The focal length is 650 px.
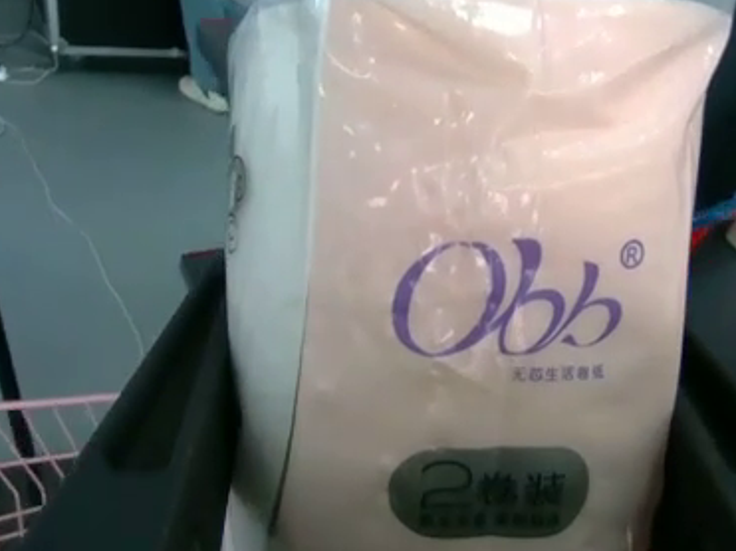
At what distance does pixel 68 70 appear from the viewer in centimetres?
235.0

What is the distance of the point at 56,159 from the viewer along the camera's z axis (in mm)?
2007

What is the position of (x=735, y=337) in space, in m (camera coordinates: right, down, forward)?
(0.340, 0.058, 0.593)

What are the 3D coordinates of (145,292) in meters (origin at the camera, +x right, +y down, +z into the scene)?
(-0.592, 0.046, 1.724)

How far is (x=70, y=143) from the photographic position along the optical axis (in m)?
2.078

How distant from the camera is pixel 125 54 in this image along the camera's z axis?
2.393 metres

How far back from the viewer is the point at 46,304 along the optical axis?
161.1cm

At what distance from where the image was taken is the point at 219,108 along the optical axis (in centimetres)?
238.5

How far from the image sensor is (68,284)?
167.5 centimetres

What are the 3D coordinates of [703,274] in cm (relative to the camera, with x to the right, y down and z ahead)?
(34.4, -0.1, 66.1)

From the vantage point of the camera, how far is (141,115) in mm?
2286

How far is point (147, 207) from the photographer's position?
196.5 centimetres
